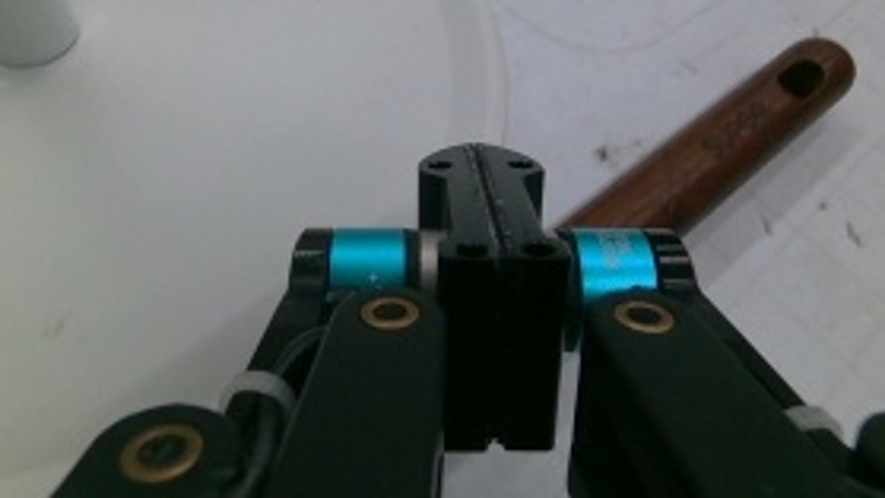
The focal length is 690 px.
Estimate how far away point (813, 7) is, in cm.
20.3
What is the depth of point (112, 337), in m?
0.117
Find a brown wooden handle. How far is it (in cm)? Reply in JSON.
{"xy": [699, 166], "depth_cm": 14.5}
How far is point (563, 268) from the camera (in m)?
0.073
